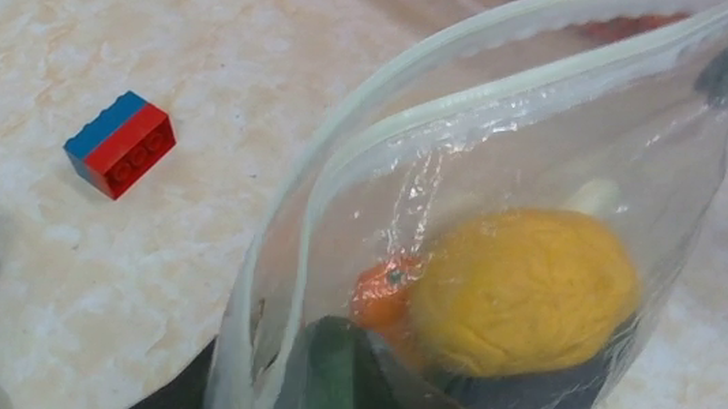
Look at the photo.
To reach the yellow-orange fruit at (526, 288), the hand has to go right.
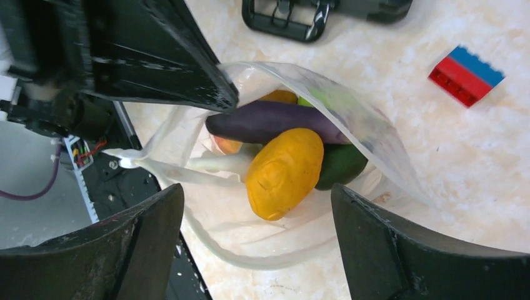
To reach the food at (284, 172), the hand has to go right.
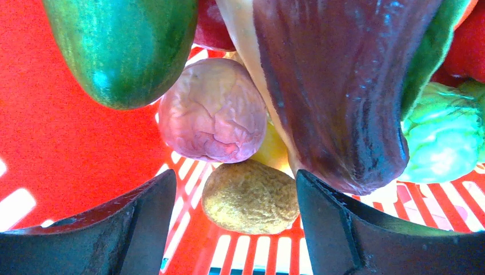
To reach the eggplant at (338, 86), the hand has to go right.
